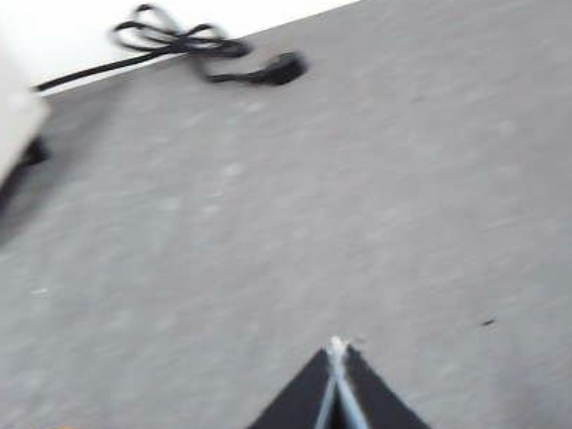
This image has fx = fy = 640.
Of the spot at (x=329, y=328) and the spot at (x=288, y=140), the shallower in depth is the spot at (x=329, y=328).
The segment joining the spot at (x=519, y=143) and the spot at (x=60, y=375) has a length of 30 cm.
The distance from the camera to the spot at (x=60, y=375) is 36 cm.
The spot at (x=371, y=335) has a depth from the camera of 31 cm.
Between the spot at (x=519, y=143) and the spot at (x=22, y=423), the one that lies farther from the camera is the spot at (x=519, y=143).
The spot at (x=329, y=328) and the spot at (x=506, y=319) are 9 cm apart.
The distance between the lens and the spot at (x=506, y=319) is 29 cm.
